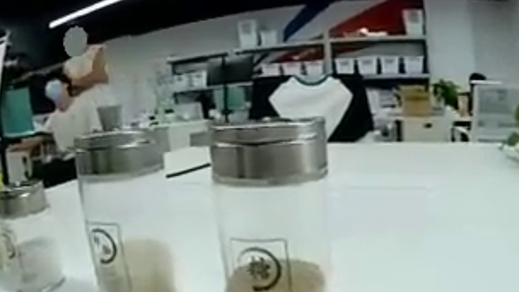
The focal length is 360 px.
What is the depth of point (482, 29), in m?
3.929
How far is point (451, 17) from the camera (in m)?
4.050
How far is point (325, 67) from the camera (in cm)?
476.9
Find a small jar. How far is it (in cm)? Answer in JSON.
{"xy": [267, 163], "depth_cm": 14.1}
